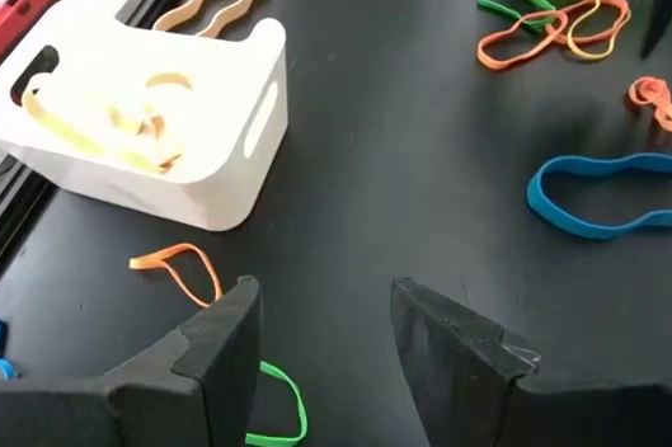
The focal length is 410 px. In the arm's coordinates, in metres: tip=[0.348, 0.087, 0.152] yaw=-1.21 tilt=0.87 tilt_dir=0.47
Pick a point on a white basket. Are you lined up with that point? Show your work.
White basket: pixel (208, 192)
Where the gripper would land if lowered straight down: (340, 383)
Error right in the image ≈ -0.071 m
Error up in the image ≈ 0.097 m
Image right, in the arm's axes = (cos(yaw), sin(yaw)) = (cos(-1.21), sin(-1.21)) = (0.353, -0.936)
Image up, in the arm's axes = (-sin(yaw), cos(yaw)) = (0.936, 0.353)
Move = error right × image right + error up × image up = -0.071 × (0.353, -0.936) + 0.097 × (0.936, 0.353) = (0.066, 0.101) m
New position = tip + move = (0.348, 0.087) + (0.066, 0.101) = (0.414, 0.188) m
Length of the move = √(0.066² + 0.101²) = 0.121 m
Lined up (within 0.02 m)? 0.121 ≥ 0.02, so no
